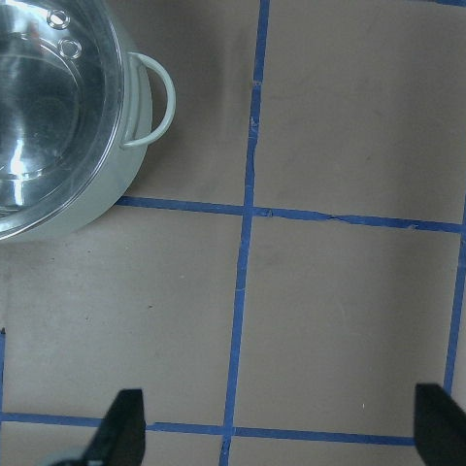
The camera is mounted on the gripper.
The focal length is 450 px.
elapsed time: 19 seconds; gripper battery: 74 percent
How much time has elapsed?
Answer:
19 seconds
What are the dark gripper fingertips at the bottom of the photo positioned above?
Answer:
They are above a flat surface marked with a grid of lines.
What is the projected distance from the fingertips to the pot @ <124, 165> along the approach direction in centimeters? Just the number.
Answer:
23.4
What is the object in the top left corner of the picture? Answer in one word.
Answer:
Pot
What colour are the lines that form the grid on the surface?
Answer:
The grid lines are blue.
